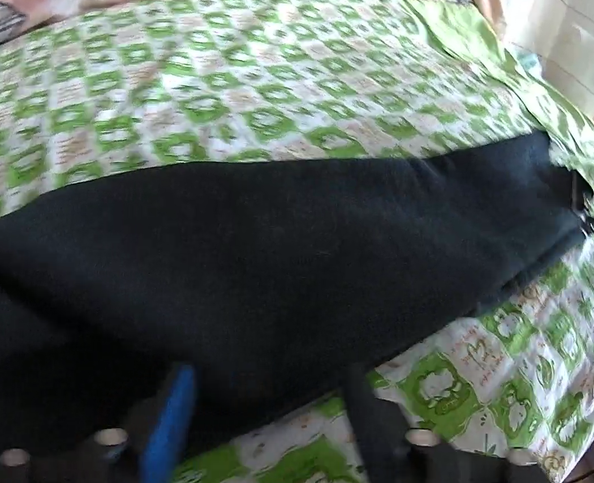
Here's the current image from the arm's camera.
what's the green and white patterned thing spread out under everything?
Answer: a printed cloth, like a bedsheet
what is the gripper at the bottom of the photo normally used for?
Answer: it's used for grabbing and holding things.
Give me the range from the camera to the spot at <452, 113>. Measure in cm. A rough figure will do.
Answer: approximately 38cm
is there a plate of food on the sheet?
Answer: no, there's no plate of food in view.
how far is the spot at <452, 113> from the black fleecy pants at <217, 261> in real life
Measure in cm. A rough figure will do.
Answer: approximately 36cm
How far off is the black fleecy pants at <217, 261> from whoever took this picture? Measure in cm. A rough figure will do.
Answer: approximately 17cm
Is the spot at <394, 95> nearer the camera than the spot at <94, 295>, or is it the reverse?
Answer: the spot at <94, 295>
